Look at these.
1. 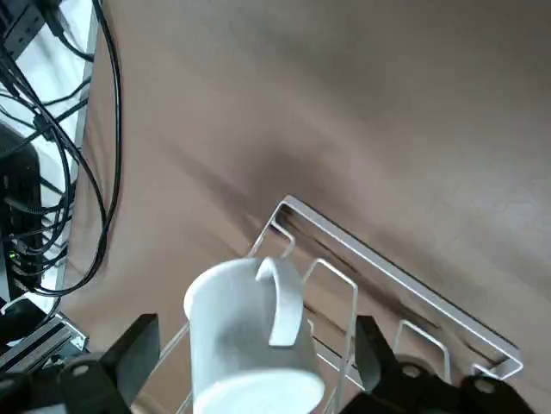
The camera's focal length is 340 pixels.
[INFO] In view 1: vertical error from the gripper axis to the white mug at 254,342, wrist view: 0.7 cm down
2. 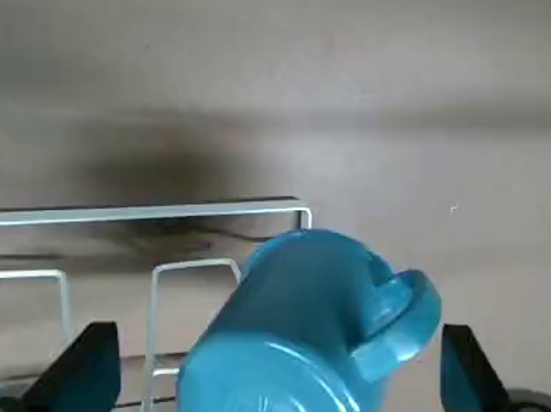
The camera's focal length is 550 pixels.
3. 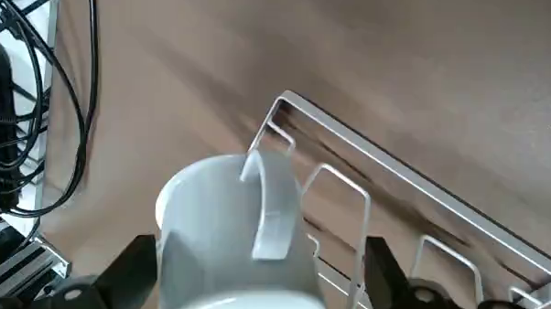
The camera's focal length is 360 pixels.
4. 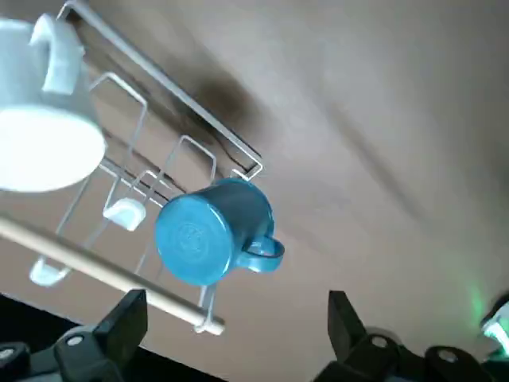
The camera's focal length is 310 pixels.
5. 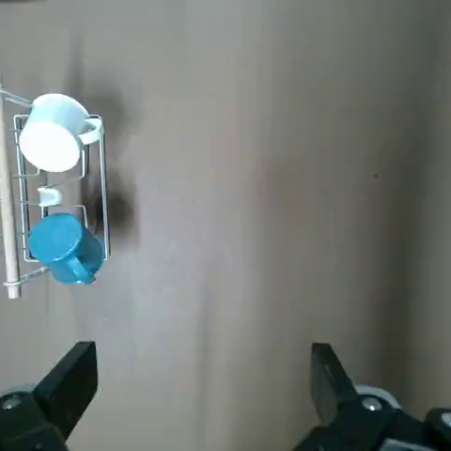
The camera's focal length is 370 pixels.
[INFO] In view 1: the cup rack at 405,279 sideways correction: 11.0 cm right
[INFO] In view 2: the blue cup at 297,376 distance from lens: 16.1 cm
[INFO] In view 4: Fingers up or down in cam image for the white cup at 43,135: Up
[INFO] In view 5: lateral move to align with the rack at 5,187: 24.1 cm left
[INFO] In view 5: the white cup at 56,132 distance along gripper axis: 26.4 cm
